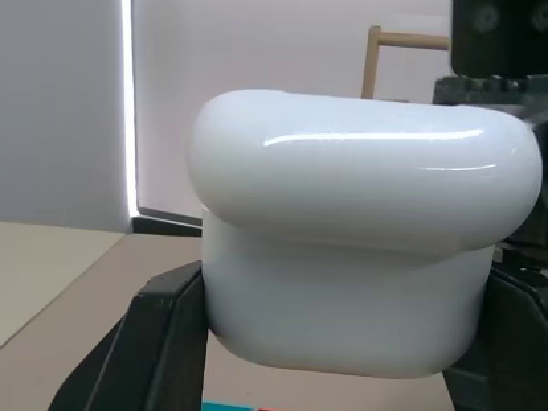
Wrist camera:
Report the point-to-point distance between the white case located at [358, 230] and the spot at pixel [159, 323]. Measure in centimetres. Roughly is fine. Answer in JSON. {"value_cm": 3}
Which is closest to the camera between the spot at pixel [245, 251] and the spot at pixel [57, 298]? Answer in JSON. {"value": "spot at pixel [245, 251]"}
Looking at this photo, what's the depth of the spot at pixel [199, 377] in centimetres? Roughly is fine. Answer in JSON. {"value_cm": 9}
